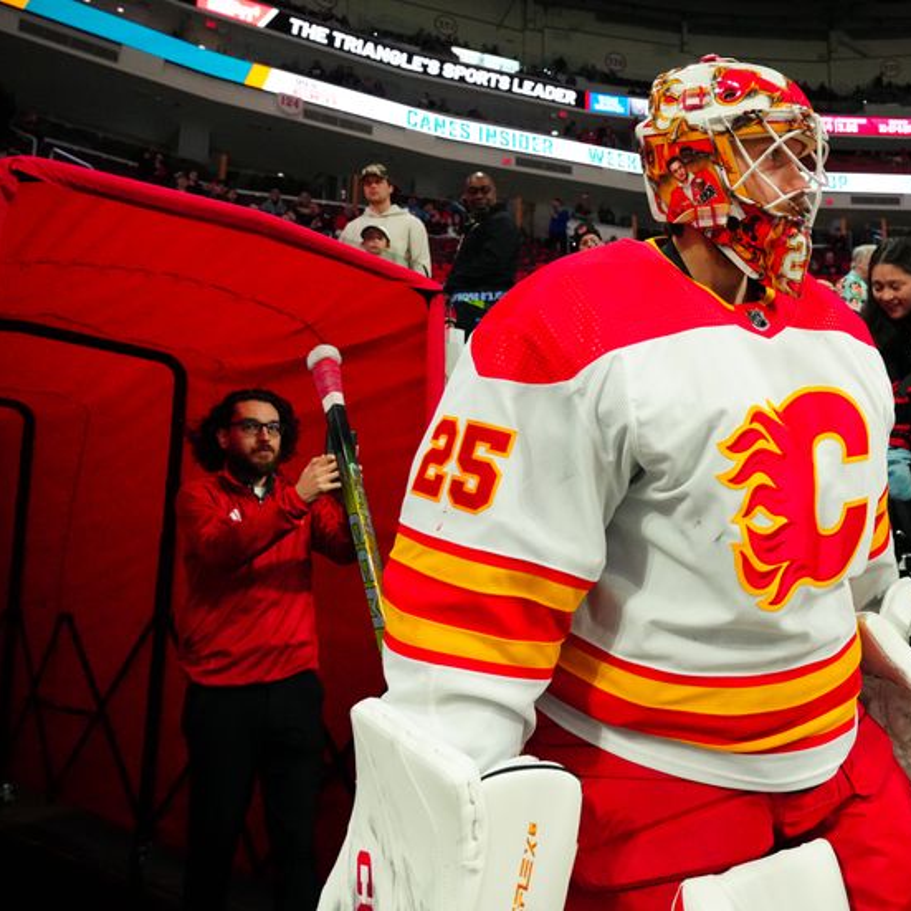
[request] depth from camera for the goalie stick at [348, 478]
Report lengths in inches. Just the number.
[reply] 94.4
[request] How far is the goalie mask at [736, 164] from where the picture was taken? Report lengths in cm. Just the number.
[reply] 147.8
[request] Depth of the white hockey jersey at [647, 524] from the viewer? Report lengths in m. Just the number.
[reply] 1.380
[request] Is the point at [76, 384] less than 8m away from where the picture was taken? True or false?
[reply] true
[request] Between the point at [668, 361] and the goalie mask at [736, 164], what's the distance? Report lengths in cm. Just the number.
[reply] 31.5
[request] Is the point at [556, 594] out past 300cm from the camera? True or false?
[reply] false
